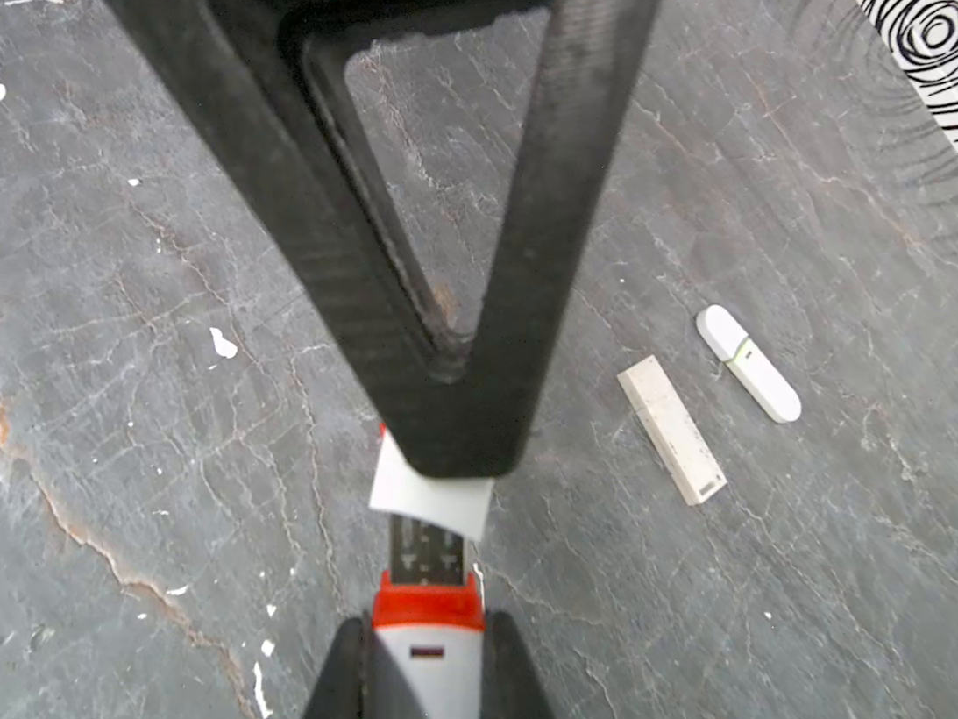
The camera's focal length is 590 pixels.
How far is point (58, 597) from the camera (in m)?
0.16
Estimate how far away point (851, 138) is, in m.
0.38
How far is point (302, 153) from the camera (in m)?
0.07
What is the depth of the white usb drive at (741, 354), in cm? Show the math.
Real span ≈ 6.1 cm
Edge pixels: (703, 310), (796, 418)
Span in the image = √((796 − 703)² + (418 − 310)²) = 143 px
Depth = focal length × real span ÷ span in the image = 590 × 6.1 ÷ 143 = 25.2 cm
